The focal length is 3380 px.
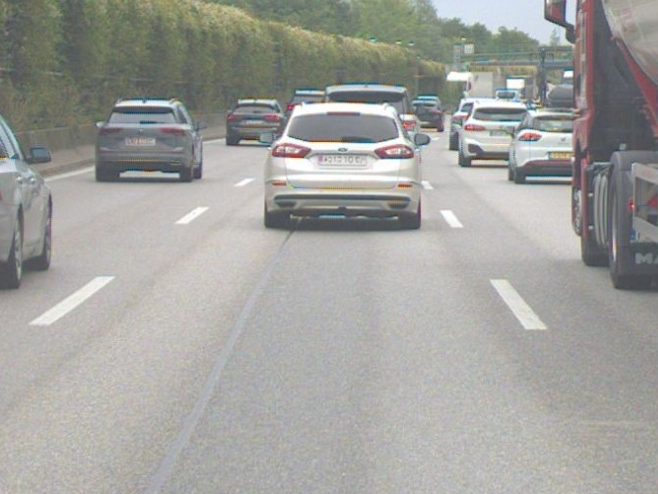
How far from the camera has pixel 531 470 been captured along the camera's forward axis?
542 inches

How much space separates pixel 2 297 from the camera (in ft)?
81.5

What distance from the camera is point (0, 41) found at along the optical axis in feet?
188

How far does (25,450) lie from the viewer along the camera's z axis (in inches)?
570

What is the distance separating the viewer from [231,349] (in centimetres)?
1977

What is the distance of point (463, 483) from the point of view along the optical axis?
43.8 feet
